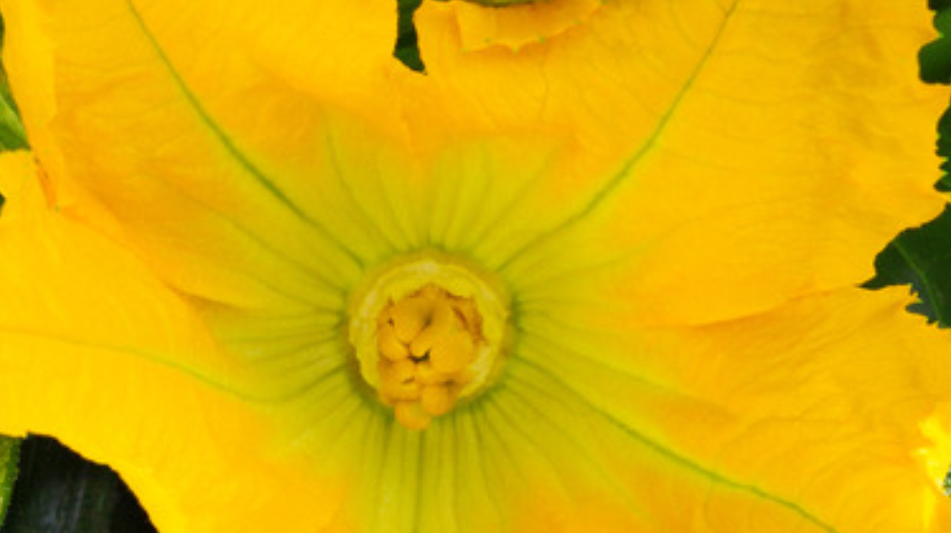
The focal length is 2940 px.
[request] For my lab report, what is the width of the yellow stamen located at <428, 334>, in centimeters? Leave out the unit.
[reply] 2.3
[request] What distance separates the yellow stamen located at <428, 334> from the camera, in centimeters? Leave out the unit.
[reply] 43.7
